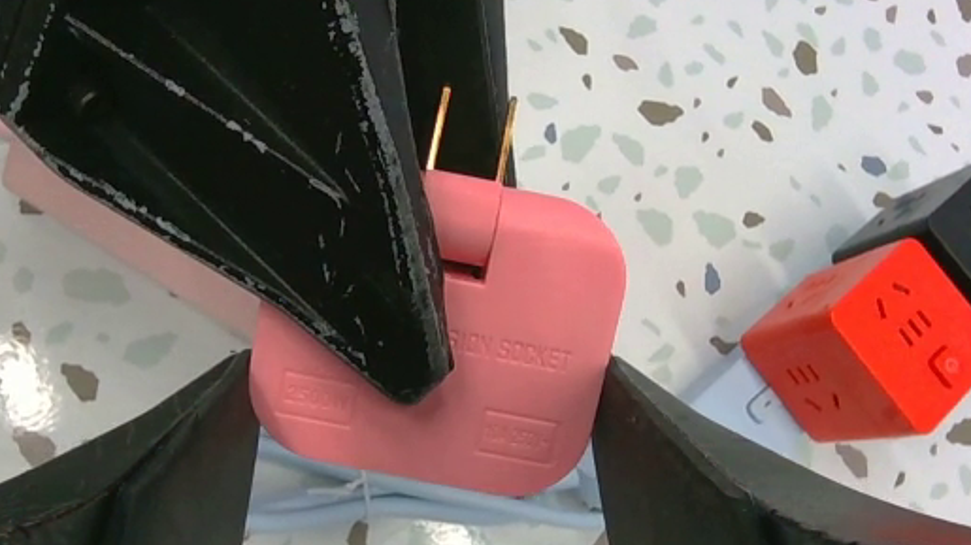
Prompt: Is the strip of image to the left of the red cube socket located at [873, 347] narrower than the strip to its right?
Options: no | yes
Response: no

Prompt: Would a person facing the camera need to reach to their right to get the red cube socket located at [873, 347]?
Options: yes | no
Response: no

